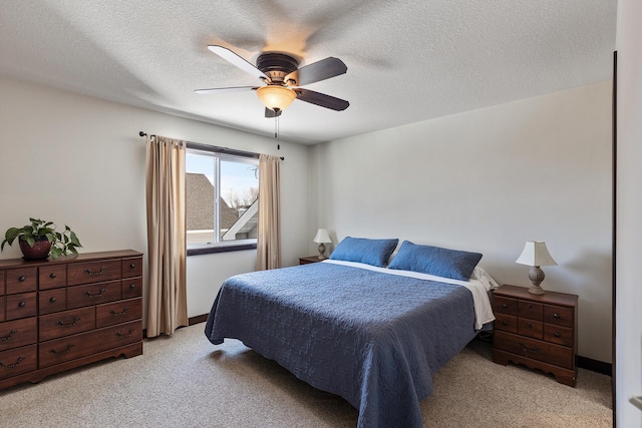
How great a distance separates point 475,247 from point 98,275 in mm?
3774

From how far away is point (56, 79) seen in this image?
2.61m

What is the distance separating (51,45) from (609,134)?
4.40m

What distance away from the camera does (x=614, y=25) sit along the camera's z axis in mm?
1806

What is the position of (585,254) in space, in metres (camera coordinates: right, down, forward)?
(2.35, 0.36, 2.66)

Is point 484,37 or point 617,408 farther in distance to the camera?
point 484,37

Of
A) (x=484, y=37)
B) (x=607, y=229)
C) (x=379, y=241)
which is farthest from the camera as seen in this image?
(x=379, y=241)

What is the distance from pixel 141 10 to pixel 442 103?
2720mm

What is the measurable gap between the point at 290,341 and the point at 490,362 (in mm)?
1911

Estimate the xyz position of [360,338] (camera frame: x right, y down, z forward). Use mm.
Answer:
(243, 762, 1831)

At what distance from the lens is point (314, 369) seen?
208 centimetres

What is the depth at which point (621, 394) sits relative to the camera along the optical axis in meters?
1.16

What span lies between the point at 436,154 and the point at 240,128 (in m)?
2.63

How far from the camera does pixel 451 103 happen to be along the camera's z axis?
10.3 feet

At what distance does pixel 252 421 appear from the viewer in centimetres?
200

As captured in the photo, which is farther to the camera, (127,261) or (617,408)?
(127,261)

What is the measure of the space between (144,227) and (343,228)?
2.69 metres

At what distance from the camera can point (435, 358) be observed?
212cm

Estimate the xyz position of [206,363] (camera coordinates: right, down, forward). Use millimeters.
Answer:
(-1059, 1378, 2754)

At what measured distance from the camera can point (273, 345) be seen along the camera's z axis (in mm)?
2414

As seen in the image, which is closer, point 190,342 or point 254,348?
point 254,348

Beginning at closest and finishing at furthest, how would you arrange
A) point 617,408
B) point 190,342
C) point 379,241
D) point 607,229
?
1. point 617,408
2. point 607,229
3. point 190,342
4. point 379,241

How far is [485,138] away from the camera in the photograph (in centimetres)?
327
